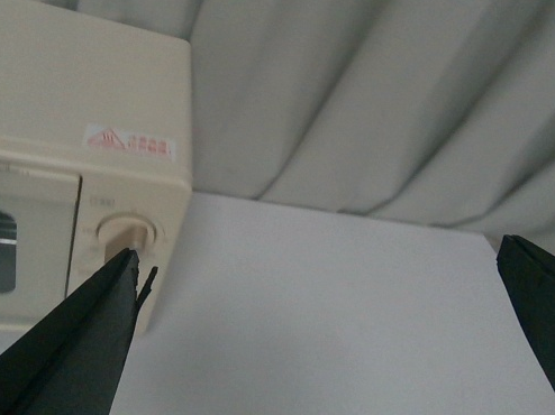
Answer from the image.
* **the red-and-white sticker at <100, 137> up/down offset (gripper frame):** 5.6 cm down
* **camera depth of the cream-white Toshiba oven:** 23.8 cm
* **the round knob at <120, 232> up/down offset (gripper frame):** 11.3 cm down
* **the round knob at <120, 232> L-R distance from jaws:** 9.7 cm left
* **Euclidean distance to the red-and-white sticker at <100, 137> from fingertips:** 19.8 cm
